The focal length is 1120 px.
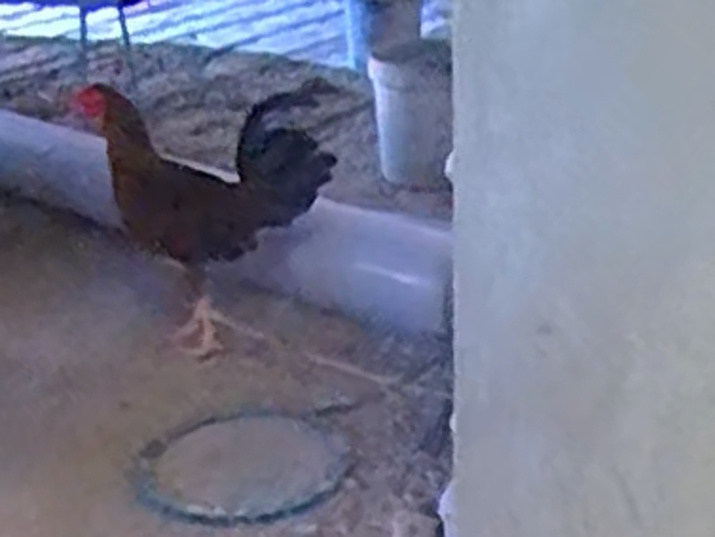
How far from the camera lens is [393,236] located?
2.14 metres

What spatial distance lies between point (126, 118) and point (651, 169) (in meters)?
1.62

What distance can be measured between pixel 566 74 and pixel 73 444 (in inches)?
51.75

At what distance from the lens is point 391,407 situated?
176.1cm

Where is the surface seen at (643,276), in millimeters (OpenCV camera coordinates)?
(159, 4, 616)

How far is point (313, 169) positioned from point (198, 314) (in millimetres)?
375

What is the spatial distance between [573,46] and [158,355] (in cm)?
148.3

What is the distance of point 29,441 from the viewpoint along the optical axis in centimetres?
175.5

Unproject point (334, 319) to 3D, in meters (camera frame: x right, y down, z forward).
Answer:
(-0.043, 0.098, 2.126)

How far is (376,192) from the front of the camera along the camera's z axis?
299.2 cm

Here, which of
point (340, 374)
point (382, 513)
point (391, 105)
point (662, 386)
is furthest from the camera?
point (391, 105)

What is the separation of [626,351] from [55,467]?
1.24 metres

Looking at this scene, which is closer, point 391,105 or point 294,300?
point 294,300

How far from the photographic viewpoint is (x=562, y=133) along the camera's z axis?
0.62 metres

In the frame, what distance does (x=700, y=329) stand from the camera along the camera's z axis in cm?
60.8

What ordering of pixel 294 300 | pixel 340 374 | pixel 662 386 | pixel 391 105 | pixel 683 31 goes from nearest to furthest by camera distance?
pixel 683 31
pixel 662 386
pixel 340 374
pixel 294 300
pixel 391 105

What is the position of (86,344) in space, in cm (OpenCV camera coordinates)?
(-49.8, 14.0, 206.5)

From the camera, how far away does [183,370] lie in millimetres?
1936

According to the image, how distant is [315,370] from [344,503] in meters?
0.42

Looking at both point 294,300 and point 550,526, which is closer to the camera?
point 550,526

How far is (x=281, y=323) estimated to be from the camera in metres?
2.12

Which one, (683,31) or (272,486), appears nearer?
(683,31)

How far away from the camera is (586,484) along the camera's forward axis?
2.260ft
